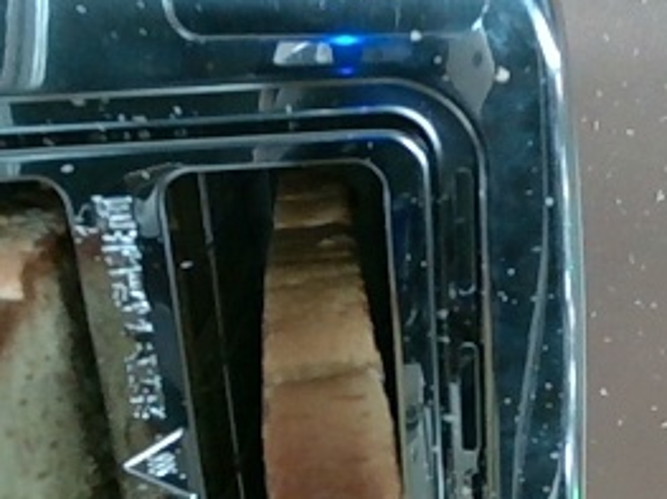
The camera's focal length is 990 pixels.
Question: Is the spot at 617,203 in excess of 200 millimeters from the lens?
Answer: Yes

Question: Any idea how far the spot at 412,401 is from the spot at 617,203?
Answer: 196 millimeters

Question: How far back from the lens is the spot at 485,120?
Answer: 155 millimeters

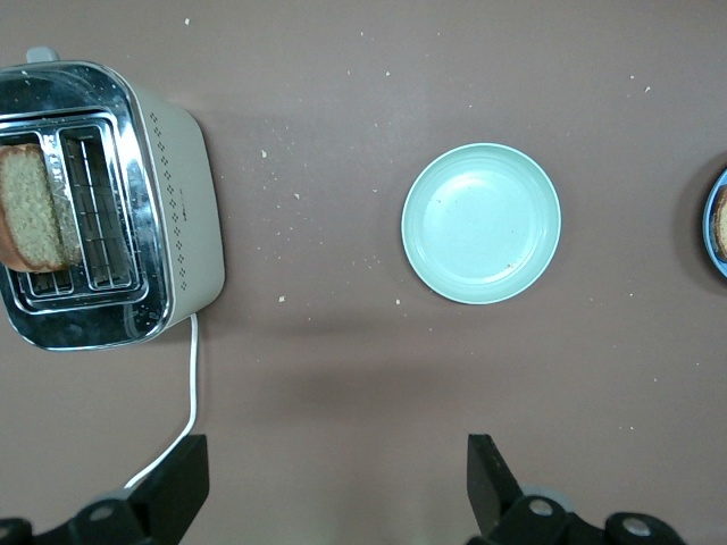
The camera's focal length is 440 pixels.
Question: Is the spot at 417,351 in excess of 300 millimeters from the lens?
Answer: Yes

Question: Any idea how far the spot at 649,70 is from the spot at 540,126?
Answer: 148 millimeters

Question: How far back from the lens is the spot at 324,484?
Answer: 616 millimeters

